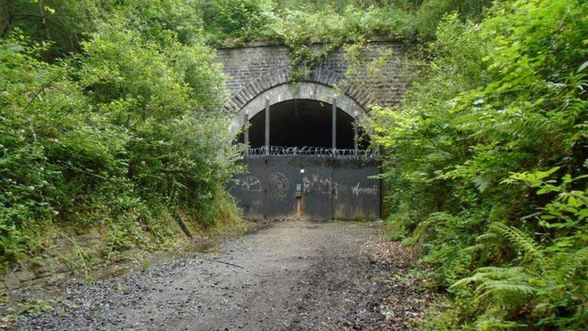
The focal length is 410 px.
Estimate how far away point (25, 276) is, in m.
4.496
